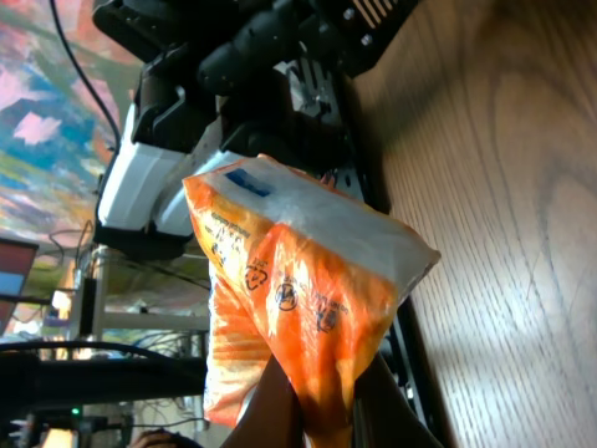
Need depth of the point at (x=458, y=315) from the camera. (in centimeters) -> The camera is 34.6 centimeters from the point at (x=458, y=315).
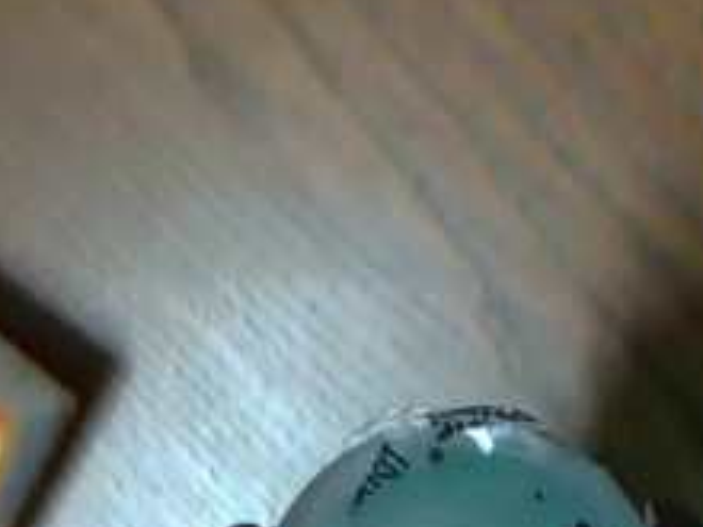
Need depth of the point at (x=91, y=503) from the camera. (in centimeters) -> The camera is 24.2 centimeters from the point at (x=91, y=503).
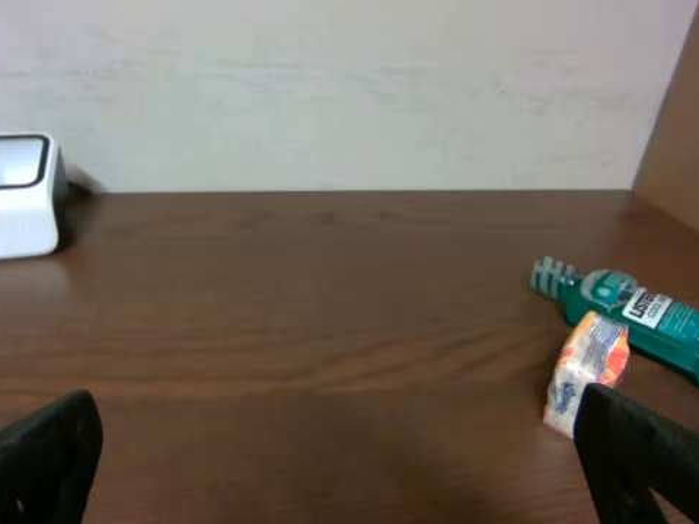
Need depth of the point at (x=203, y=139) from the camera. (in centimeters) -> The camera is 55.8 centimeters from the point at (x=203, y=139).
